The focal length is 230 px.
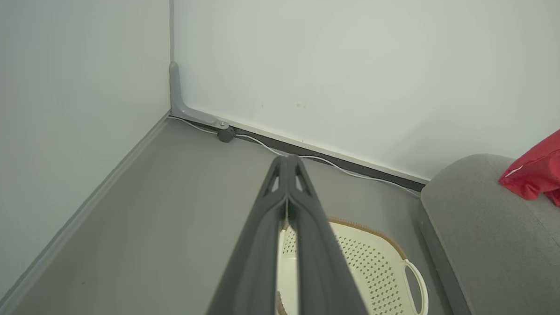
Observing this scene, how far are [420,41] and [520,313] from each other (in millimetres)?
572

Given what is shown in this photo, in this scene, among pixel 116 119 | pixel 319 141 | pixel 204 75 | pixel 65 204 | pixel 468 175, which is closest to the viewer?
pixel 65 204

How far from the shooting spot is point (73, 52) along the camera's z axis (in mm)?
305

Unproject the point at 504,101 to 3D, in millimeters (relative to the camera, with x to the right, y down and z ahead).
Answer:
(615, -153, 600)

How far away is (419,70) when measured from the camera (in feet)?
1.898

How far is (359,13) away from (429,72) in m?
0.242

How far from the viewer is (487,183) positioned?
1.626ft

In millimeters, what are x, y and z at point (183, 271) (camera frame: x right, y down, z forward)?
(-187, 222, 445)

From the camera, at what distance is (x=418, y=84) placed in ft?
1.974

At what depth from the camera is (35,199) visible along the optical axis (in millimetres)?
312

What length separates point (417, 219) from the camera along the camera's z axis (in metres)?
0.731

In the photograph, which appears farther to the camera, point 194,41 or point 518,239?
point 194,41

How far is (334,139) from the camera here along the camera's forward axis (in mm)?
748

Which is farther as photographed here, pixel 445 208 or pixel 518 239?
pixel 445 208

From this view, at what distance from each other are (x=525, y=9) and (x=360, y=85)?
1.245ft

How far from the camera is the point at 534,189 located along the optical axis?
0.419 metres

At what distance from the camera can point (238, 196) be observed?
60.6 centimetres

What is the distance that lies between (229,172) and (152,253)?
0.272 metres

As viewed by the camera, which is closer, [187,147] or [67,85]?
[67,85]

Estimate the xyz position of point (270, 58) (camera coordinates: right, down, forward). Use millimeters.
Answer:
(-25, -260, 597)

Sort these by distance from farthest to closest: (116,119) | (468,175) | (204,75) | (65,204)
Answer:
(204,75) → (468,175) → (116,119) → (65,204)

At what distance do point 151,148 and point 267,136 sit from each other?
0.341 meters

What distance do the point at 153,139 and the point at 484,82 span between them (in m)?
0.916
